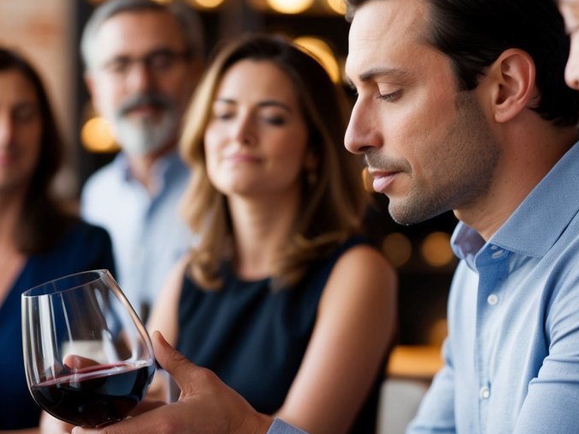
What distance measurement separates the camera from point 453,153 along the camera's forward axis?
4.51 feet

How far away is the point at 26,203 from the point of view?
2.46 metres

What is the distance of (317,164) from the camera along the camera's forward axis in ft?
7.09

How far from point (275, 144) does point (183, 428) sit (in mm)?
1037

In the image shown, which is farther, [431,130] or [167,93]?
[167,93]

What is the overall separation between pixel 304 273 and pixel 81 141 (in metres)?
3.03

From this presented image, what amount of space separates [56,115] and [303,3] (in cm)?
273

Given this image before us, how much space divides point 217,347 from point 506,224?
2.89 ft

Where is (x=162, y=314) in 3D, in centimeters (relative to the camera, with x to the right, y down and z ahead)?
(-28, 21, 223)

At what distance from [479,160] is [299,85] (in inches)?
31.2

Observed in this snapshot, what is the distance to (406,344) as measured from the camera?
5.39 m

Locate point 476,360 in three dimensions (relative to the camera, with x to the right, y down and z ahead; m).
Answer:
(0.25, 0.20, 1.43)

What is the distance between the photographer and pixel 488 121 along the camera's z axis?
1.39 meters

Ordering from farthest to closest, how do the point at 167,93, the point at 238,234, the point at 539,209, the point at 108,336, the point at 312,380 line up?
the point at 167,93
the point at 238,234
the point at 312,380
the point at 539,209
the point at 108,336

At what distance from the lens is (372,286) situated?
78.1 inches

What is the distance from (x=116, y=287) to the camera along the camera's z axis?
1.12 meters

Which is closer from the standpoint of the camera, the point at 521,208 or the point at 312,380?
the point at 521,208

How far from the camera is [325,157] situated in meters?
2.14

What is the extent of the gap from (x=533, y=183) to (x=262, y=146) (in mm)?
790

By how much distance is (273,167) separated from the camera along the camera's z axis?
6.83 feet

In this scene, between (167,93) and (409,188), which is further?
(167,93)

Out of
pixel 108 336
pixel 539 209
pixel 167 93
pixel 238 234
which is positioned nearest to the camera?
pixel 108 336

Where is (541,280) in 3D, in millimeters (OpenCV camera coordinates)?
(308, 78, 1305)
